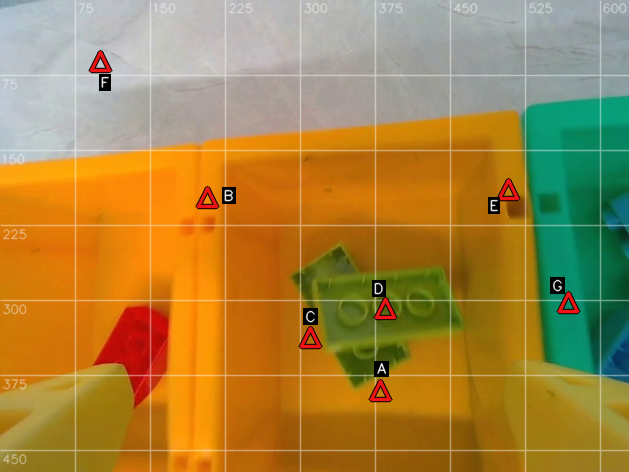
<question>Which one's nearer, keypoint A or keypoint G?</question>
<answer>keypoint G</answer>
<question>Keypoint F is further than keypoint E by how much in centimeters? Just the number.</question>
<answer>14.1</answer>
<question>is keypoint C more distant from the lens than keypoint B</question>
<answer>yes</answer>
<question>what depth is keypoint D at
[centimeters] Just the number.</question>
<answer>17.0</answer>
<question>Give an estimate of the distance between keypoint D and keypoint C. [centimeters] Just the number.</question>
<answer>5.8</answer>
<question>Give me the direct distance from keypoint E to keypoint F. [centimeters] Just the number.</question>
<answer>28.0</answer>
